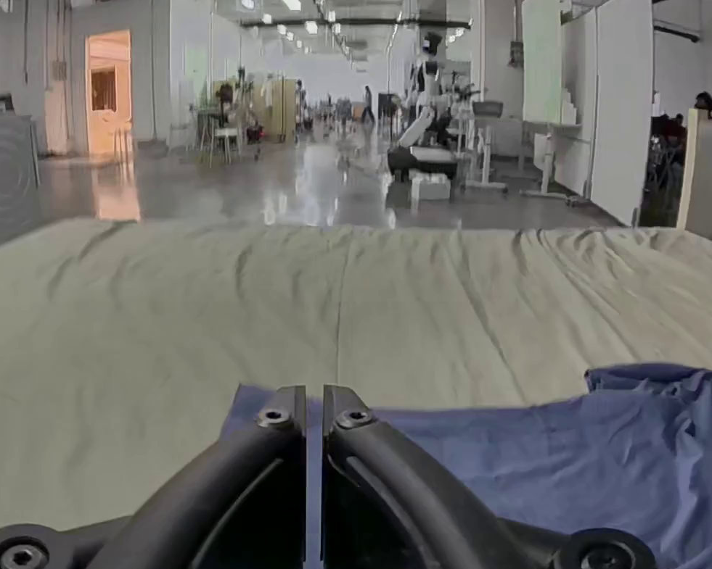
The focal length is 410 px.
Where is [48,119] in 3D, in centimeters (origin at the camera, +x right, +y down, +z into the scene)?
(-517.3, -260.1, 526.4)

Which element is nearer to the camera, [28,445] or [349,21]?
[28,445]

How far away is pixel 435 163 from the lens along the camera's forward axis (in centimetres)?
381.5

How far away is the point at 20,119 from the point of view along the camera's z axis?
5.859 ft

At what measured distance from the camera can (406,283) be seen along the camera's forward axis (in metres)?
0.744

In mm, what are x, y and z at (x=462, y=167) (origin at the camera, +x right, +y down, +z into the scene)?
(1217, -1273, 4426)

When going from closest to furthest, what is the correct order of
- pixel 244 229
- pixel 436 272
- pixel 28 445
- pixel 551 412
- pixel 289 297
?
pixel 28 445
pixel 551 412
pixel 289 297
pixel 436 272
pixel 244 229

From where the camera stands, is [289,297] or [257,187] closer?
[289,297]

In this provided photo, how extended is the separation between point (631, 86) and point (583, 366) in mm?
2866

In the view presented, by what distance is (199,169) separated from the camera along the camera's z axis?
471.6 centimetres

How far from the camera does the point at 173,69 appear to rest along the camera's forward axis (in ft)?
18.705

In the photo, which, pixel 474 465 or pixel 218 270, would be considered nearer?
pixel 474 465

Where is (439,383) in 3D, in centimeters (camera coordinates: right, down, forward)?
(10.0, 11.9, 48.5)

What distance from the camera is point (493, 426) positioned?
1.361ft

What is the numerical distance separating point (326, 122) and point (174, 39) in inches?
117.50

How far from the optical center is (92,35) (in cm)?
529.3

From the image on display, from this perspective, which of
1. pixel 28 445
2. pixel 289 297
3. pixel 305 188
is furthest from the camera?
pixel 305 188

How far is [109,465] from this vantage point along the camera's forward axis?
1.061 feet

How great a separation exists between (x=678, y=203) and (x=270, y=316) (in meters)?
3.963

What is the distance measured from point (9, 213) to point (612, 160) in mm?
4236

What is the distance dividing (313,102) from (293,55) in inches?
38.03

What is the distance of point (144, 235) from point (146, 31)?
21.884ft

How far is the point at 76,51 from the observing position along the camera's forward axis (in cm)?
534.4
